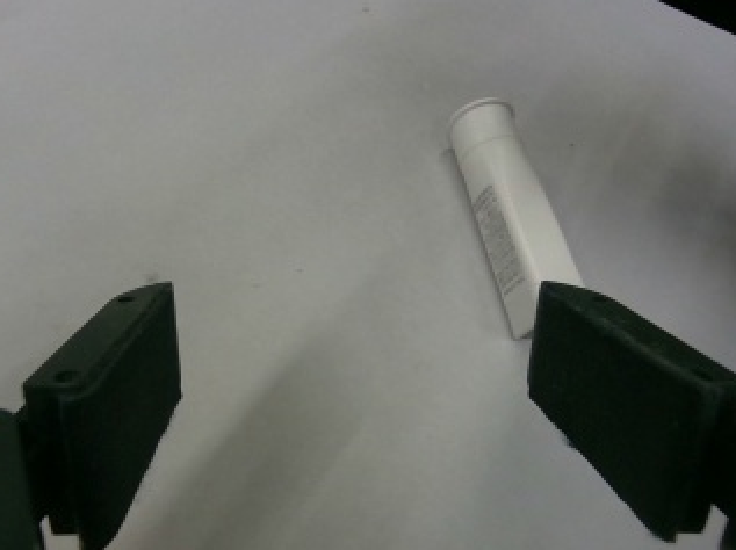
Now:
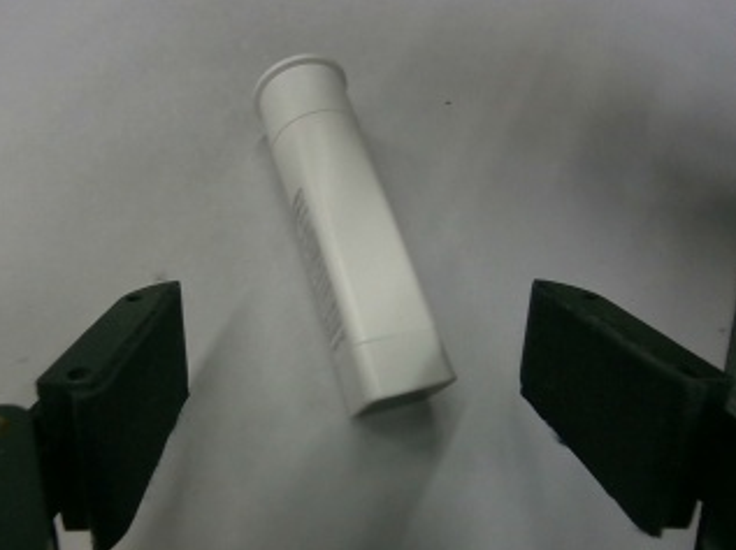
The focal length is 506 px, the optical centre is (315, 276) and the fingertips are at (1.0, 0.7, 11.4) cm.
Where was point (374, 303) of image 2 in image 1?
[545, 261]
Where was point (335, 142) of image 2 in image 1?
[512, 158]
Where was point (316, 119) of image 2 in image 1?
[499, 142]
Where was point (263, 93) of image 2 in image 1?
[456, 121]
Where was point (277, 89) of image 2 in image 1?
[469, 120]
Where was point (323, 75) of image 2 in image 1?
[503, 112]
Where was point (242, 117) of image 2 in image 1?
[427, 134]
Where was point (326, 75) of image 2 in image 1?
[504, 113]
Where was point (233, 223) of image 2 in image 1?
[427, 206]
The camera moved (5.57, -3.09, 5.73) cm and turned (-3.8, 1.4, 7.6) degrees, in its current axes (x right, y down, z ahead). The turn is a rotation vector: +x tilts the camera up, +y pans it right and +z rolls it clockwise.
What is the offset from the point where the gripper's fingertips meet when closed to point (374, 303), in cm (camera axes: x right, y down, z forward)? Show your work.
Match in image 1: (545, 261)
Lens distortion: small
Without the rotation = (545, 261) rotated by (3.8, -1.4, -7.6) degrees = (525, 198)
Shift in x = 525 − 374 = 151 px
Pixels from centre = 525 − 315 = 210 px
Depth = (focal length × move right − pixels from centre × move ahead) / shift = (506 × 5.57 − 210 × 5.73) / 151 = (2818.42 − 1203.3) / 151 = 1615.12 / 151 = 10.7 cm
Right of the camera = (x − centre x) × depth / focal length = (374 − 315) × 10.7 / 506 = 1.2 cm
Down from the camera = (y − centre y) × depth / focal length = (303 − 276) × 10.7 / 506 = 0.6 cm
Offset = (right, down, depth) − fingertips = (1.2, 0.6, 10.7) − (1.0, 0.7, 11.4) = (0.2, -0.1, -0.7) cm
Is that point where the fingertips would close? yes
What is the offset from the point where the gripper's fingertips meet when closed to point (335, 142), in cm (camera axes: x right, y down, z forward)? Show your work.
Match in image 1: (512, 158)
Lens distortion: small
Without the rotation = (512, 158) rotated by (3.8, -1.4, -7.6) degrees = (482, 99)
Shift in x = 482 − 335 = 147 px
Pixels from centre = 482 − 315 = 167 px
Depth = (focal length × move right − pixels from centre × move ahead) / shift = (506 × 5.57 − 167 × 5.73) / 147 = (2818.42 − 956.91) / 147 = 1861.51 / 147 = 12.7 cm
Right of the camera = (x − centre x) × depth / focal length = (335 − 315) × 12.7 / 506 = 0.5 cm
Down from the camera = (y − centre y) × depth / focal length = (142 − 276) × 12.7 / 506 = -3.4 cm
Offset = (right, down, depth) − fingertips = (0.5, -3.4, 12.7) − (1.0, 0.7, 11.4) = (-0.5, -4.1, 1.3) cm
Is that point where the fingertips would close? no
